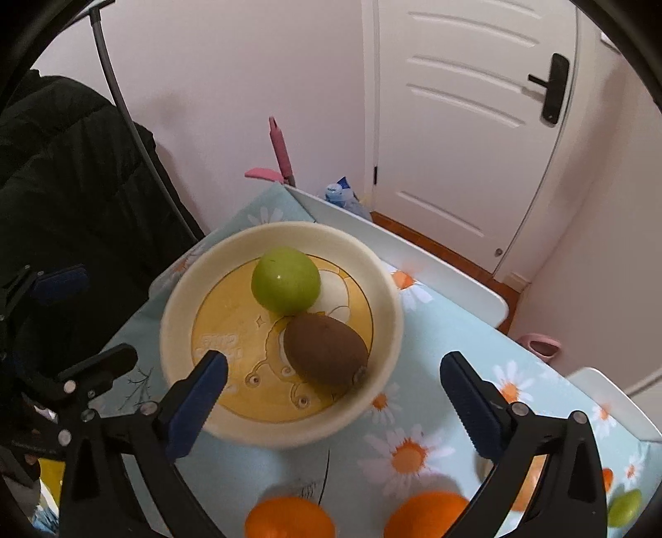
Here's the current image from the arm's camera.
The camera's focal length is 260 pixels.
In camera coordinates, the surface at (301, 469) has a depth of 14.6 cm.
A straight line from the surface at (312, 408) to the surface at (504, 313) would be 17.2 cm long.
The distance separating the surface at (290, 250) and the surface at (304, 387) is roughly 10.7 cm.
Seen from the camera, the surface at (461, 396) lies at a depth of 8.4 cm.
The nearer to the camera, of the surface at (304, 387) and the surface at (482, 144), is the surface at (304, 387).
From the look of it, the surface at (312, 408) is 16.8 cm from the camera.
Looking through the camera, the surface at (504, 313) is about 17.8 cm away.
